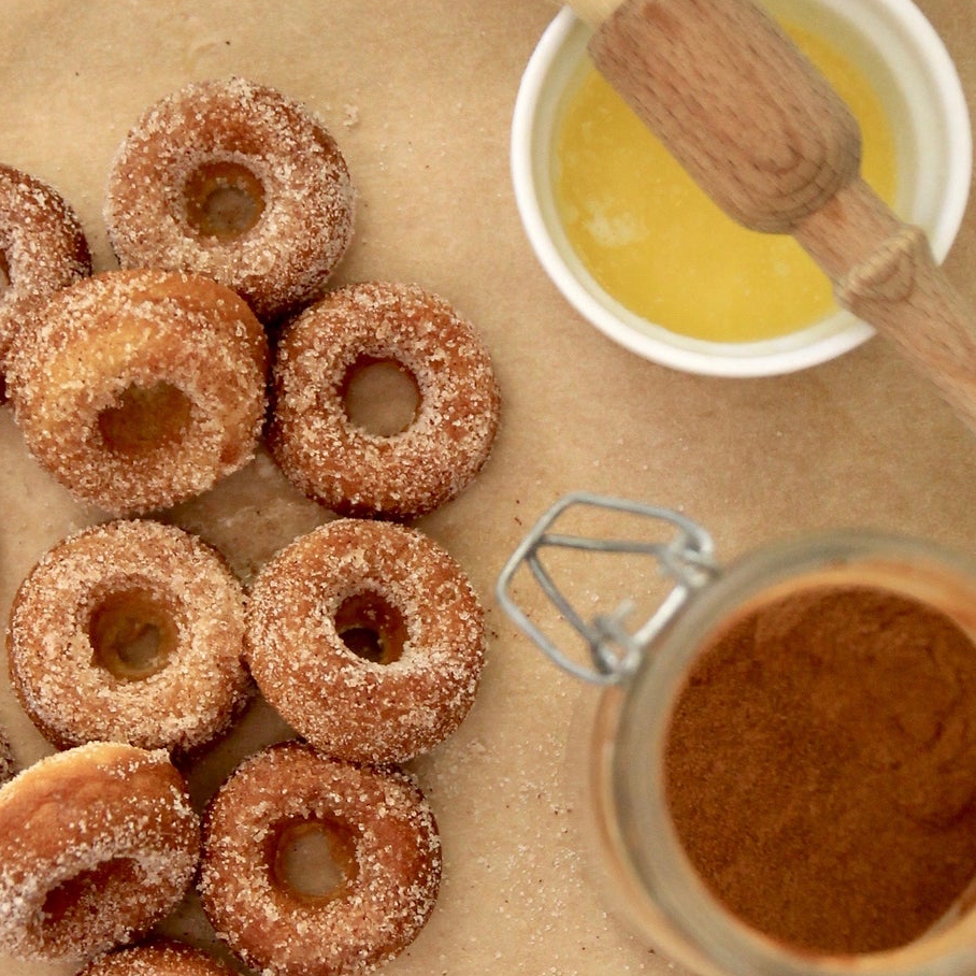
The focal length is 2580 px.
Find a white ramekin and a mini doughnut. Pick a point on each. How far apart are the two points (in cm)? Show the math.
White ramekin: at (838, 22), depth ≈ 52.9 cm
Mini doughnut: at (354, 845), depth ≈ 54.8 cm
Difference across the image ≈ 19.8 cm
Depth difference = 54.8 − 52.9 = 1.9 cm
Straight-line distance = √(difference across the image² + depth difference²) = √(19.8² + 1.9²) = 19.9 cm
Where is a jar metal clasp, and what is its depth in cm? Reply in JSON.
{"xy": [617, 623], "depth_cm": 47.4}
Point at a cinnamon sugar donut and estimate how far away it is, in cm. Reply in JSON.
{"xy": [141, 388], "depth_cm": 53.8}
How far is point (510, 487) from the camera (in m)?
0.560
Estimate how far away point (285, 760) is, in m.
0.548
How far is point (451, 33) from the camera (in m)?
0.563
